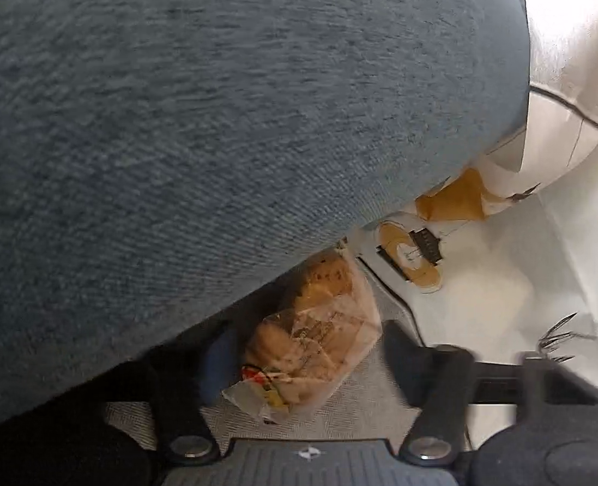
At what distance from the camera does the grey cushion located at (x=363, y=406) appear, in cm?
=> 21.5
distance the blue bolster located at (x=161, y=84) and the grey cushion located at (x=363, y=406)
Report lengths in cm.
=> 21.2
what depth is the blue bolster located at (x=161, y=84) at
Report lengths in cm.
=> 4.0
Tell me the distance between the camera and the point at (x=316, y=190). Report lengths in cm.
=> 7.3
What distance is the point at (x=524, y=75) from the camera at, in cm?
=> 19.0
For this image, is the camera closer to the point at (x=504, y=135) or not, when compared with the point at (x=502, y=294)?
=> Yes
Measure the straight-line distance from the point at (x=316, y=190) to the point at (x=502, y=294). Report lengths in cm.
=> 31.4
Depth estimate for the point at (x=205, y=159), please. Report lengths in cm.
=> 5.0
